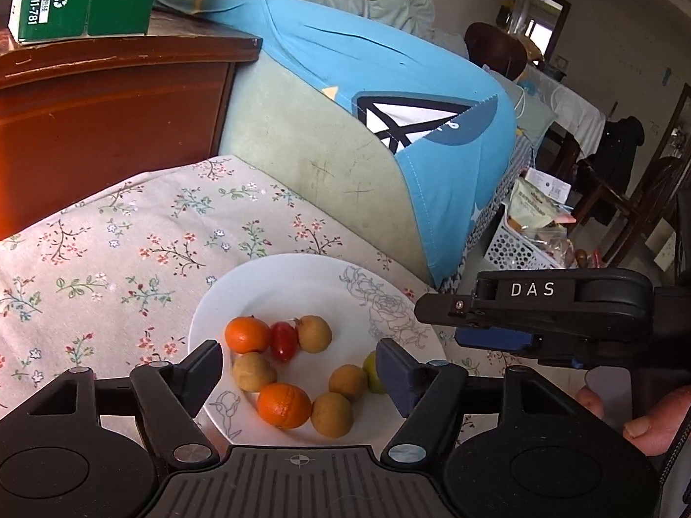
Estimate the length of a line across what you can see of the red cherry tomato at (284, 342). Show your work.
True size: about 2.8 cm
Edges: (284, 322), (284, 361)
Size in the image = 361 - 322 = 39 px
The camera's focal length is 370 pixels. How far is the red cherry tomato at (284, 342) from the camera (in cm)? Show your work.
Depth = focal length * true size / size in the image = 370 * 2.8 / 39 = 26.6 cm
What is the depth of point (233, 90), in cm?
42.6
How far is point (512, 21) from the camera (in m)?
2.10
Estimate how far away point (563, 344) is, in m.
0.17
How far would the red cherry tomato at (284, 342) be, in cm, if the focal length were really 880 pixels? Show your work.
Depth = focal length * true size / size in the image = 880 * 2.8 / 39 = 63.2 cm
